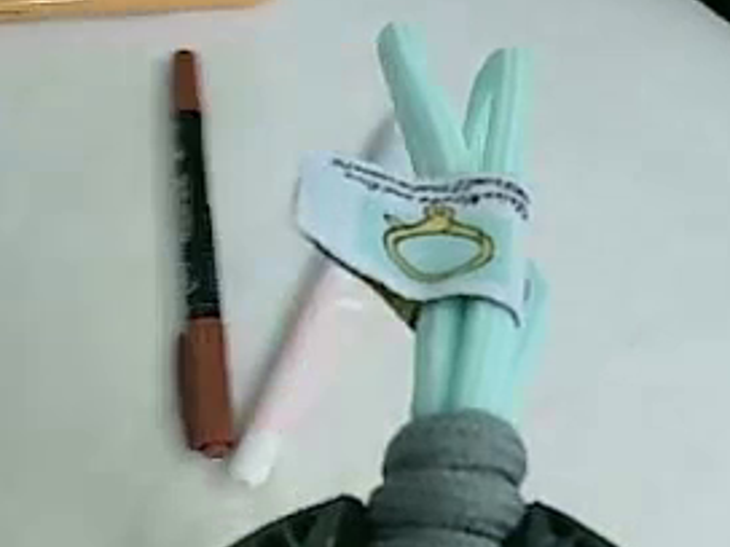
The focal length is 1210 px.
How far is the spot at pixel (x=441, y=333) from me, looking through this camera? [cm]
The depth is 14.6 cm.
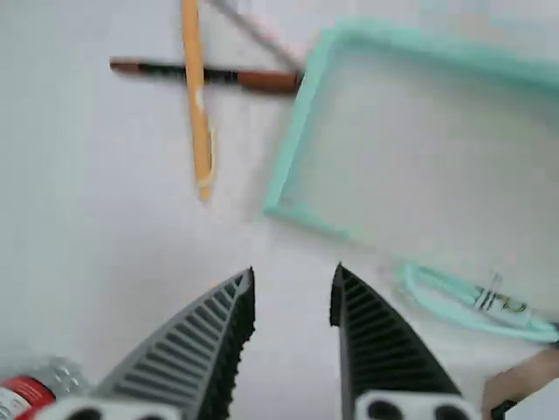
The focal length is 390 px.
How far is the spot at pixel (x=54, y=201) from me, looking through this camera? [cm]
The depth is 31.6 cm.
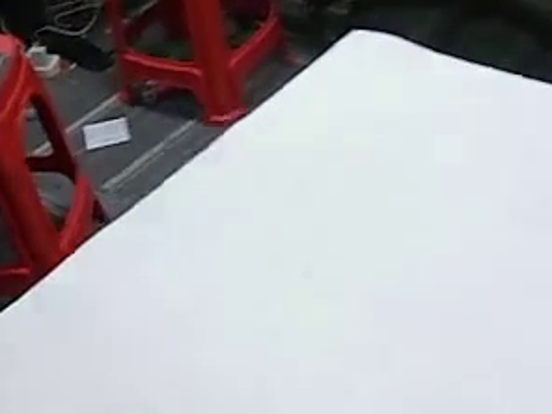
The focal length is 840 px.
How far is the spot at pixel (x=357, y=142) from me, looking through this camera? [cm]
The depth is 59.1 cm.
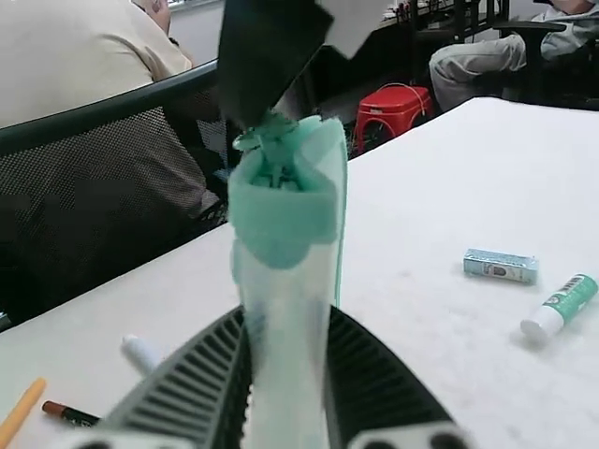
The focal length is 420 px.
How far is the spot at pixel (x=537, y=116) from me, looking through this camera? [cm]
The depth is 56.9 cm.
